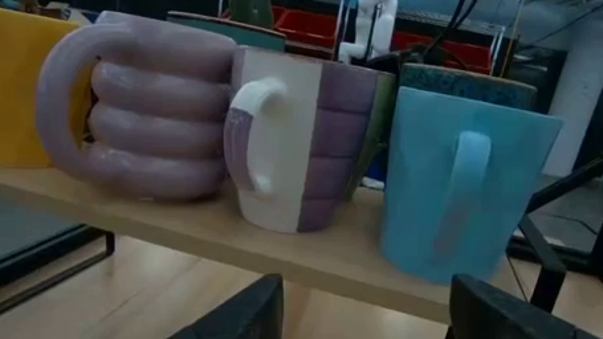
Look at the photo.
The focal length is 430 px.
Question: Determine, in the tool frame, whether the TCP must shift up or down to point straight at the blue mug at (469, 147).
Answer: up

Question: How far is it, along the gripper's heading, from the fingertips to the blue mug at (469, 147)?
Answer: 0.090 meters

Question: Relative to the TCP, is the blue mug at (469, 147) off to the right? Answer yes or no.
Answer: yes

